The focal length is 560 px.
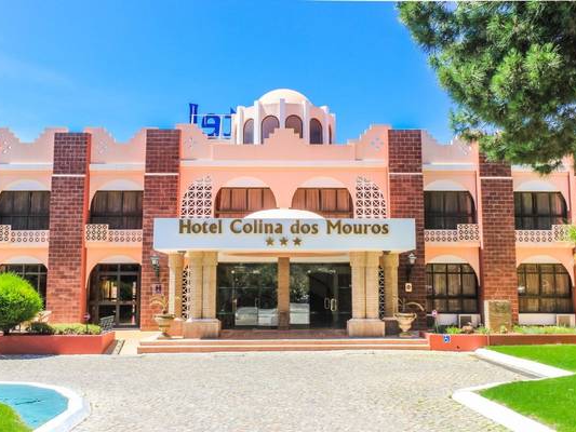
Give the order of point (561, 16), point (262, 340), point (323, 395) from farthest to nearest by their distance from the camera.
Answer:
1. point (262, 340)
2. point (323, 395)
3. point (561, 16)

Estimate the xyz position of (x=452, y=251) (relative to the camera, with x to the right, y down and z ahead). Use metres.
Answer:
(7.36, 1.57, 25.09)

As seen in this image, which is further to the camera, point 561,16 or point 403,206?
point 403,206

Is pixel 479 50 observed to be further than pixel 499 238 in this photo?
No

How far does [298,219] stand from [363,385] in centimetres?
849

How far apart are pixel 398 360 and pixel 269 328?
8346mm

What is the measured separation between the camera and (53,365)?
15980 millimetres

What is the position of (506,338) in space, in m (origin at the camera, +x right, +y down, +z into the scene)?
(7.35, 4.13, 18.83)

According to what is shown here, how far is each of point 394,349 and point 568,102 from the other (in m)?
12.2

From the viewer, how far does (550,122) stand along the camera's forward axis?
924 centimetres

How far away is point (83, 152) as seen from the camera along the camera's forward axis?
82.3 ft

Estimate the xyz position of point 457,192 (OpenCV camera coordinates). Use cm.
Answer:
(789, -108, 2603)

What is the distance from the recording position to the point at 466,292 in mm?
25633

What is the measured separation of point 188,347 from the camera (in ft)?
61.9

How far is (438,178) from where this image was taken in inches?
1005

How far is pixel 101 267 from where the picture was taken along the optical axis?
25779 millimetres

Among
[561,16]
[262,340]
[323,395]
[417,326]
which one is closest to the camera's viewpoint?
[561,16]

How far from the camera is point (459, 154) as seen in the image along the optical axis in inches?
1018

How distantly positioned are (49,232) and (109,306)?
421cm

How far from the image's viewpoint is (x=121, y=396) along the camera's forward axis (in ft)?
37.1

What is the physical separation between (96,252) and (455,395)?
1854 cm

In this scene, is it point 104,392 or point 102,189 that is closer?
point 104,392

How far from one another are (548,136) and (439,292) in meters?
17.1
